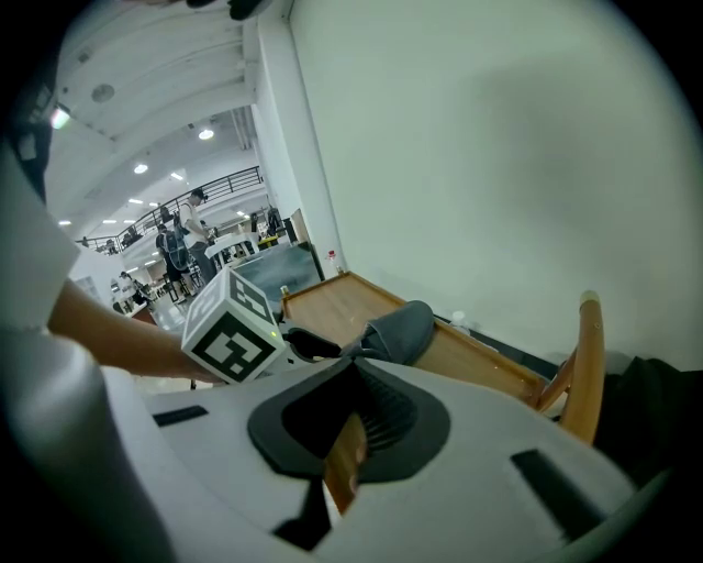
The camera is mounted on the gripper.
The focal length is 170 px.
camera range to the slipper at (400, 330): 11.1 inches.
depth reading for the spot at pixel (330, 290): 23.3 inches.
the spot at pixel (237, 211) distance from viewpoint: 230.3 inches.
depth to the spot at pixel (421, 194): 16.9 inches.
distance from camera to the spot at pixel (403, 135): 14.9 inches.
the spot at pixel (339, 203) compared to the spot at pixel (231, 167), nearer: The spot at pixel (339, 203).
the spot at pixel (458, 172) depth value: 12.2 inches.
